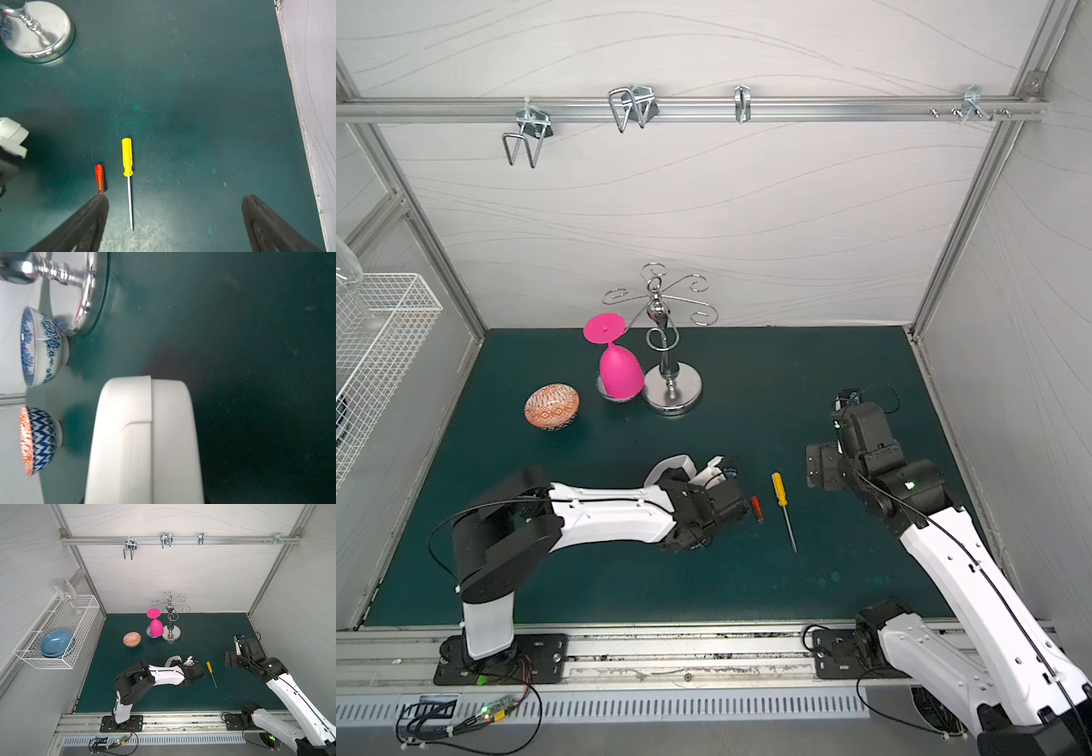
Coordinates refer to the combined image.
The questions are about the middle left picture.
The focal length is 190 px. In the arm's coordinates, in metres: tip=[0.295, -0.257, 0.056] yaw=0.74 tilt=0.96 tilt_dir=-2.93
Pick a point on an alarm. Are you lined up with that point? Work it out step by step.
Alarm: at (140, 456)
Going straight down, the gripper lands at: (203, 465)
Offset right in the image ≈ 0.021 m (as if seen from straight overhead; perspective puts the point's pixel left of the landing spot)
Offset up in the image ≈ 0.029 m
Image right, in the arm's axes = (cos(yaw), sin(yaw)) = (cos(0.74), sin(0.74)) = (0.738, 0.674)
Image up, in the arm's axes = (-sin(yaw), cos(yaw)) = (-0.674, 0.738)
Move = offset right × image right + offset up × image up = 0.021 × (0.738, 0.674) + 0.029 × (-0.674, 0.738) = (-0.004, 0.036) m
Target = tip + move = (0.295, -0.257) + (-0.004, 0.036) = (0.291, -0.221) m
Length of the move = √((-0.004)² + 0.036²) = 0.036 m
Lined up (within 0.02 m)? 0.036 ≥ 0.02, so no
